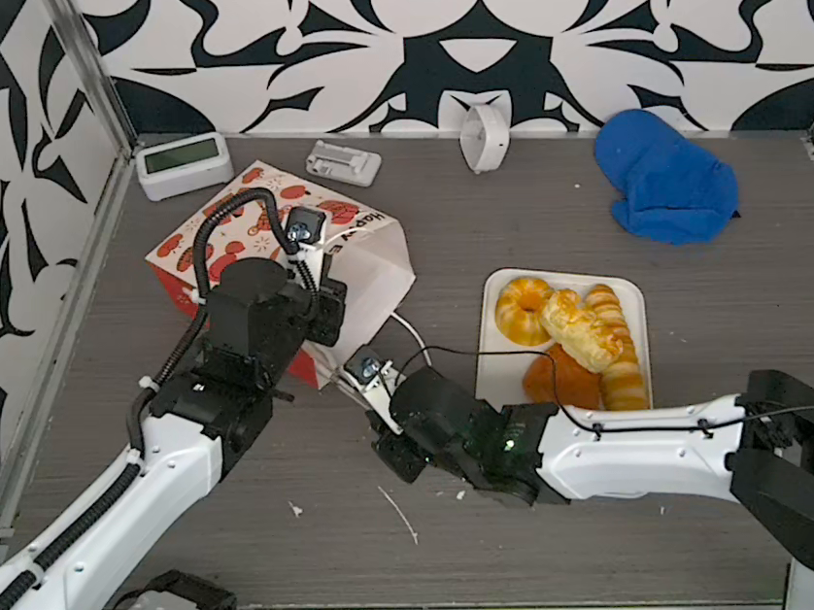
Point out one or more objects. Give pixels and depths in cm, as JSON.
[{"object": "blue cap", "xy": [672, 188], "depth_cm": 114.0}, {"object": "white digital clock", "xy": [167, 169], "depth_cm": 112.7}]
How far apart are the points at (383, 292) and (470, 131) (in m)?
0.335
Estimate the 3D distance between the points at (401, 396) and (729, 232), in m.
0.657
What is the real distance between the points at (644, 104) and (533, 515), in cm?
69.6
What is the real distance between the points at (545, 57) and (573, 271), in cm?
34.3
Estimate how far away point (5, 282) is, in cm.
95.7
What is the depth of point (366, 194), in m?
1.155
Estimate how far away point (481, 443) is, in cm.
65.7
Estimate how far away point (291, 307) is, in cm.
71.0
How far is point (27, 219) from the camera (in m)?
1.005
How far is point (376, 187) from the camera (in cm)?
117.3
